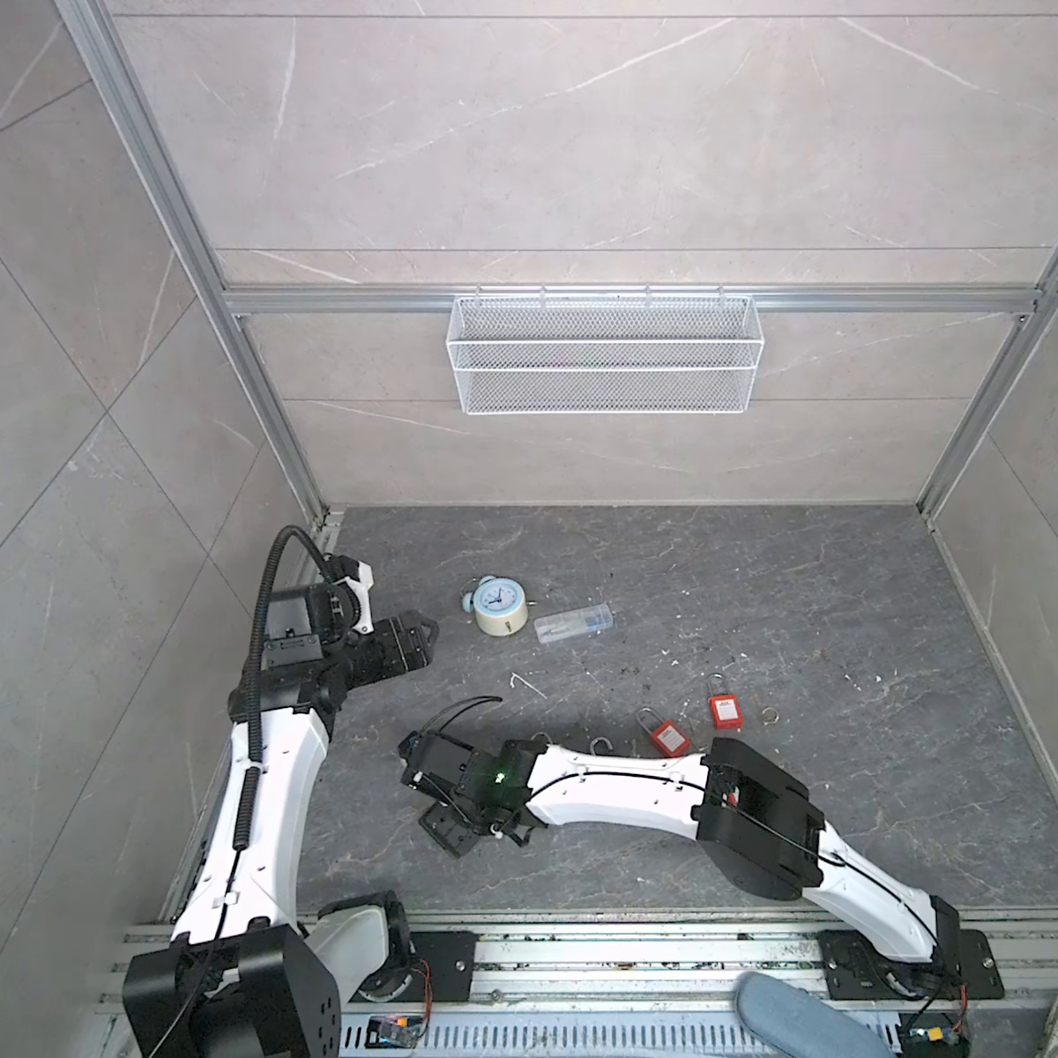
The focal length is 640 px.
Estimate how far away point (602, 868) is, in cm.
82.4
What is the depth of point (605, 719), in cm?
96.1
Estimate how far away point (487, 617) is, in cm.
103.0
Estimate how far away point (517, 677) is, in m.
1.00
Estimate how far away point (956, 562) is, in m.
1.21
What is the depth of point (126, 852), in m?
0.78
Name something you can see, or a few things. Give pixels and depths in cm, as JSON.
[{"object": "white wire basket", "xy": [495, 370], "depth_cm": 101.2}]
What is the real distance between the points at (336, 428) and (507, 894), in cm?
80.4
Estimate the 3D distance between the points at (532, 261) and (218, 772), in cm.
87.7
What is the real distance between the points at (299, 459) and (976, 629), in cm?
123.9
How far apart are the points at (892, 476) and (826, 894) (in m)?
0.89
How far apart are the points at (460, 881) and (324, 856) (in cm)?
18.2
